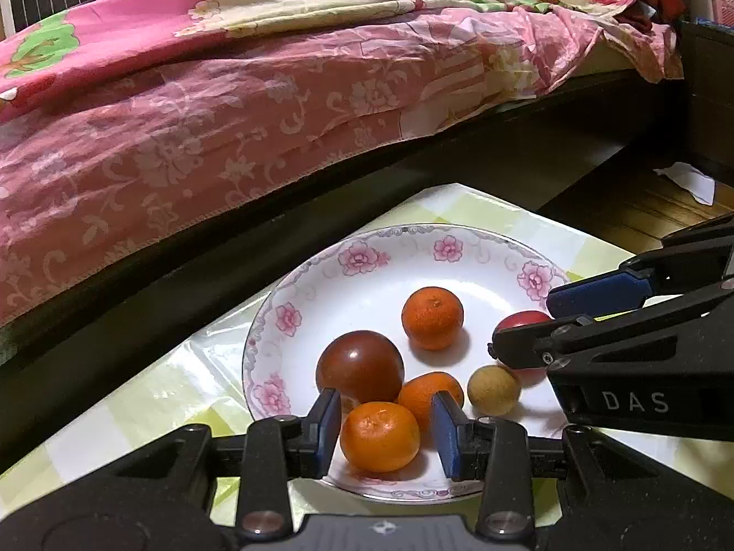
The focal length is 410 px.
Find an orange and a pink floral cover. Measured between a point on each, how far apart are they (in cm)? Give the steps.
Orange: at (378, 435), depth: about 16.0 cm
Pink floral cover: at (57, 179), depth: about 17.6 cm
Gap across the image: about 22.4 cm
Depth gap = 17.6 - 16.0 = 1.6 cm
Total distance = sqrt(gap across the image^2 + depth gap^2) = sqrt(22.4^2 + 1.6^2) = 22.5 cm
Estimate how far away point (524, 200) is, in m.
0.49
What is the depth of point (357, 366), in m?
0.18
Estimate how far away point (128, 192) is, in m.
0.20
